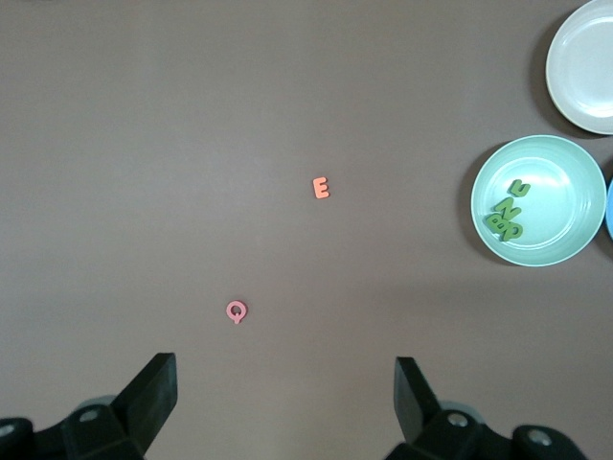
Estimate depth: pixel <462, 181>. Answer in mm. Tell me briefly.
Approximately 585 millimeters.

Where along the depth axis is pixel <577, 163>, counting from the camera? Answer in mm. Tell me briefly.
555 millimeters, roughly.

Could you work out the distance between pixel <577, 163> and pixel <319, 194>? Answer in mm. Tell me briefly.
roughly 392 millimeters

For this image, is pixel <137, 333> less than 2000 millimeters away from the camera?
yes

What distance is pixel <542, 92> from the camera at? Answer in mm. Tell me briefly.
It's about 567 millimeters away.

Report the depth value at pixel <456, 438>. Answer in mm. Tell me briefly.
It's 96 millimeters away.

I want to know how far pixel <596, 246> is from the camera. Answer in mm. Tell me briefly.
Looks like 581 millimeters.

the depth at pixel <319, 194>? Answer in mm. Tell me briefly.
I'd estimate 595 millimeters.

